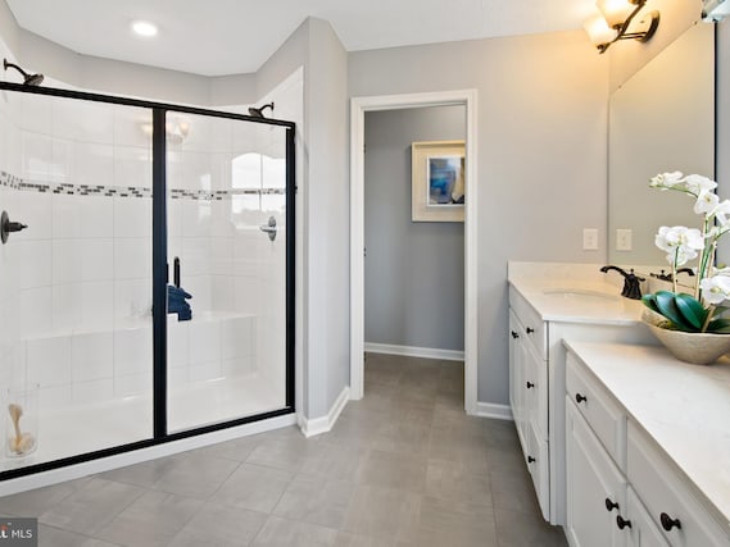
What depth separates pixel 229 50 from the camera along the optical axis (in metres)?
2.70

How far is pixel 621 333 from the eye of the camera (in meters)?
1.43

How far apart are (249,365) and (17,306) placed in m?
1.39

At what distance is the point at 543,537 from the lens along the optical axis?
1.51m

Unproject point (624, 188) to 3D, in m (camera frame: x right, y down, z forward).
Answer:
(1.41, -0.46, 2.16)

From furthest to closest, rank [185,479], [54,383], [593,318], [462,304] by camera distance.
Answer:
[462,304]
[54,383]
[185,479]
[593,318]

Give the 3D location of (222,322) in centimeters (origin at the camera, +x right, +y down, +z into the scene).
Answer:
(-103, 35, 283)

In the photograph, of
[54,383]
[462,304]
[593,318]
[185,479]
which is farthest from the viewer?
[462,304]

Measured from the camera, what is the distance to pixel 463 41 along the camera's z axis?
252 centimetres

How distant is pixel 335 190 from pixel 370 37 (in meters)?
1.00

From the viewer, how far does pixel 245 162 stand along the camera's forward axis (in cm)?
285

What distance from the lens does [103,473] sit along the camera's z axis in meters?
1.88

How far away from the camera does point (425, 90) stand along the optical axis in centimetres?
259

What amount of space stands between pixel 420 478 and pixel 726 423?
1.35 m

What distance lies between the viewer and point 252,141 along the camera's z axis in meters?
2.79

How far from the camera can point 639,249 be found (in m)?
2.02

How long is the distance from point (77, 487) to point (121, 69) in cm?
273

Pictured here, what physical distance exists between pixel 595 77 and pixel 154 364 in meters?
3.01

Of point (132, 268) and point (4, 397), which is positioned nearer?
point (4, 397)

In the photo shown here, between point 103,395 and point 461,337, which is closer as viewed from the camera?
point 103,395

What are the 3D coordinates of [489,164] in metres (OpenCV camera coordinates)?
(0.79, -0.69, 2.52)

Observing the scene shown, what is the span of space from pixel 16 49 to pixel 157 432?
7.54 ft

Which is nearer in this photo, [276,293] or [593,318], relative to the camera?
[593,318]
